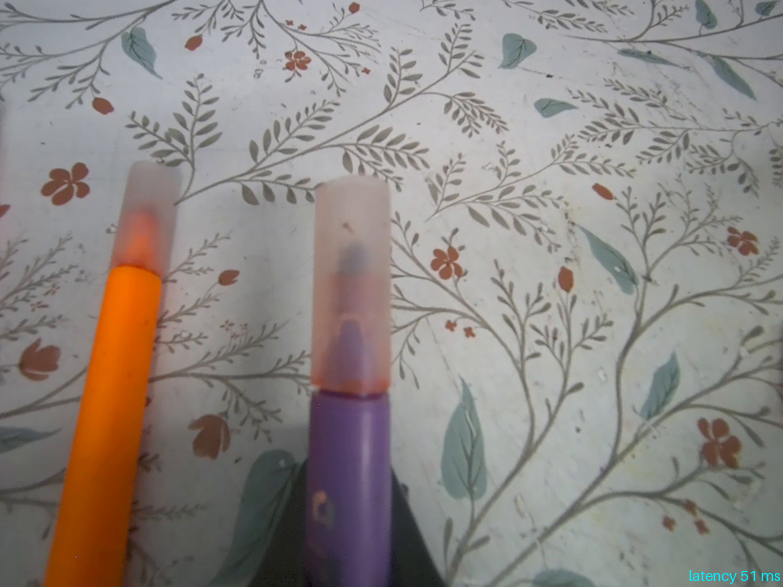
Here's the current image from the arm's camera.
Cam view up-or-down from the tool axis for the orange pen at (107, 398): Up
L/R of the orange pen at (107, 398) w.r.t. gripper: Left
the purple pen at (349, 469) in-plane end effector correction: Right 0.0 inches; up 1.5 inches
